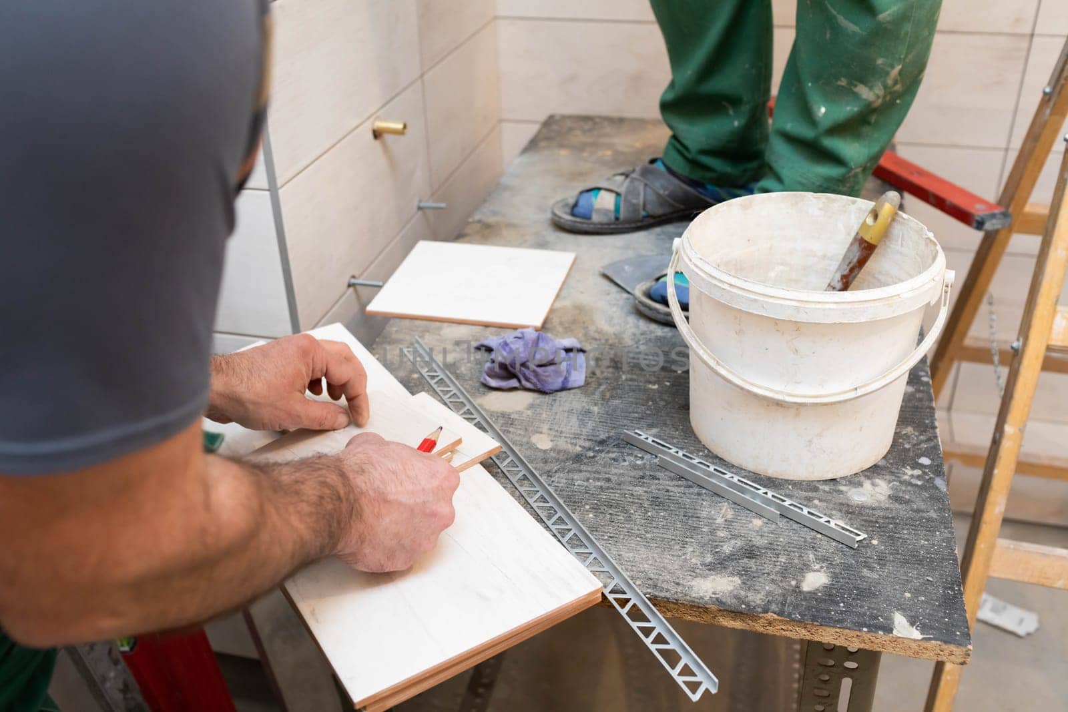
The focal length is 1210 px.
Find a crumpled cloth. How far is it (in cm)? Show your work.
Position in the image: (533, 362)
Endpoints: (475, 347), (585, 365)
Size in the image = √((585 − 475)² + (365 − 347)²) = 111 px
True size ≈ 12.3 cm
Distance from the camera = focal length × true size / size in the image = 1210 × 12.3 / 111 = 134.1 cm
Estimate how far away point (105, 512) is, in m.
0.778
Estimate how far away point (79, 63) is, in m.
0.711
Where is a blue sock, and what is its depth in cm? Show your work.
Position in the image: (702, 188)
Endpoints: (576, 203), (755, 183)
Size in the image = √((755 − 576)² + (203 − 183)²) = 180 px
True size ≈ 25.2 cm
Distance from the camera = focal length × true size / size in the image = 1210 × 25.2 / 180 = 169.4 cm
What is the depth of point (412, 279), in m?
1.529
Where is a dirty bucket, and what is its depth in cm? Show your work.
Position in the image: (802, 332)
Endpoints: (791, 477), (811, 193)
Size in the image = √((811 − 791)² + (477 − 193)²) = 285 px
True size ≈ 26.9 cm
Distance from the camera = focal length × true size / size in the image = 1210 × 26.9 / 285 = 114.2 cm
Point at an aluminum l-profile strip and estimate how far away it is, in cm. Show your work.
Position in the image: (575, 537)
Endpoints: (414, 348), (706, 690)
Size in the image = √((706 − 414)² + (690 − 348)²) = 450 px
True size ≈ 41.6 cm
Distance from the camera = focal length × true size / size in the image = 1210 × 41.6 / 450 = 111.9 cm
